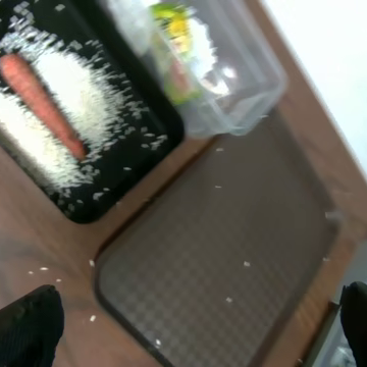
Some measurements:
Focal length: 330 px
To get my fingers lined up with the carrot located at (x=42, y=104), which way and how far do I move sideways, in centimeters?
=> Roughly 17 cm left.
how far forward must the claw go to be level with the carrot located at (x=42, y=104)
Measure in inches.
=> Looks like 12 in.
